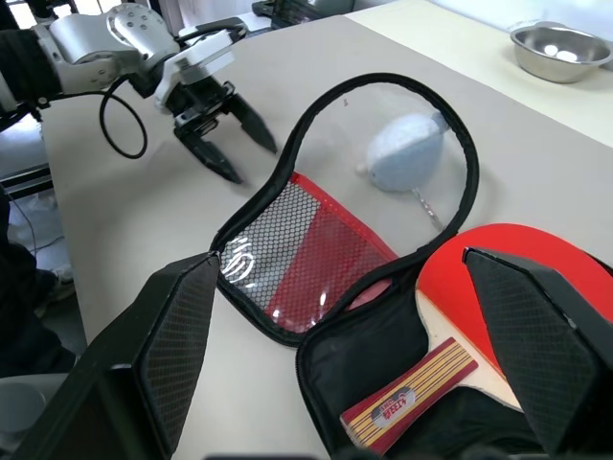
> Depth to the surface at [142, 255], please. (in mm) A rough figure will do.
Around 359 mm
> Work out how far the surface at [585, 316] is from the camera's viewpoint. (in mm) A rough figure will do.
Around 66 mm
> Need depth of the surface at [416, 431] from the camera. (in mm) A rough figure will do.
Around 221 mm
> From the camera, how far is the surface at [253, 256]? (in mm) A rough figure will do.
Around 328 mm
